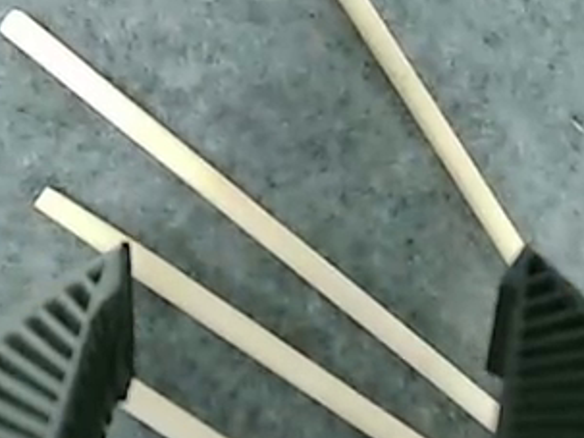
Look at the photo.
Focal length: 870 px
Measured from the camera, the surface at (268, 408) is 15.9 cm away.
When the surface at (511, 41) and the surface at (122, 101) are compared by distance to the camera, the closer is the surface at (122, 101).
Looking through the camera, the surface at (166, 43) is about 15.6 cm away.
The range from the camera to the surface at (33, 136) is 14.8 cm.
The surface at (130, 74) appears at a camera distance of 15.4 cm.
